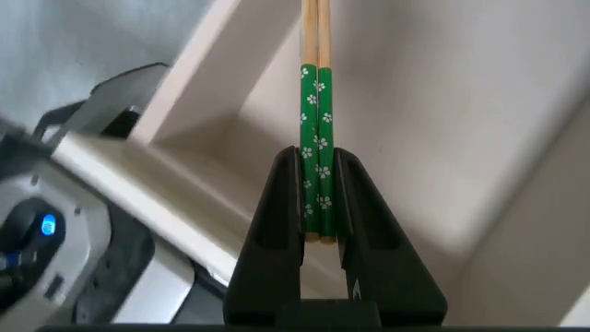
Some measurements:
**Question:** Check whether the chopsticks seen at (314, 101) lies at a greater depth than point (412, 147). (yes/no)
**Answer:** No

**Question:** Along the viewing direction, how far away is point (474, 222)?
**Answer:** 355 mm

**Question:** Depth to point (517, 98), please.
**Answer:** 340 mm

